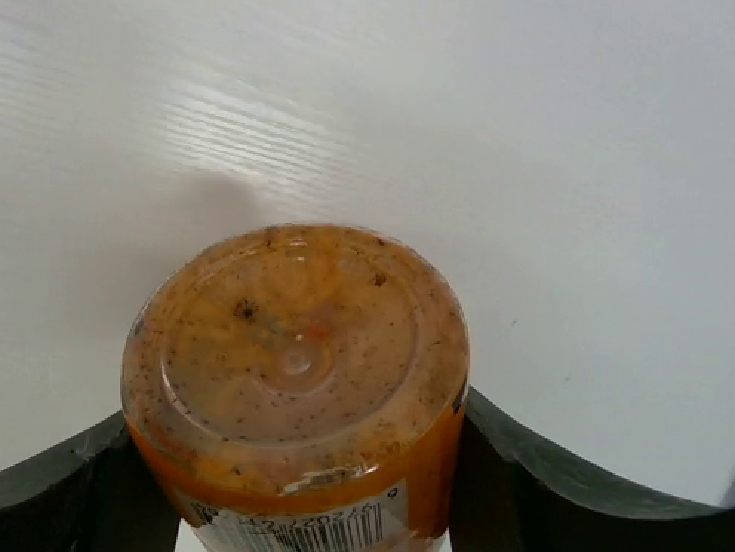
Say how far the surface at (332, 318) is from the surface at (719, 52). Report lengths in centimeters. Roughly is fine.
22 cm
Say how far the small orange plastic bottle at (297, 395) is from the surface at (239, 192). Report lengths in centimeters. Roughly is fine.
10 cm
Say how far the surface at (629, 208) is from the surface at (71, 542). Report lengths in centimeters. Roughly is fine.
24 cm
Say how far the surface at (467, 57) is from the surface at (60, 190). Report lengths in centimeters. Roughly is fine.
13 cm
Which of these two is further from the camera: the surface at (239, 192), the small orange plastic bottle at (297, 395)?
the surface at (239, 192)
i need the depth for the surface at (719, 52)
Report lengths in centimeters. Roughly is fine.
25 cm
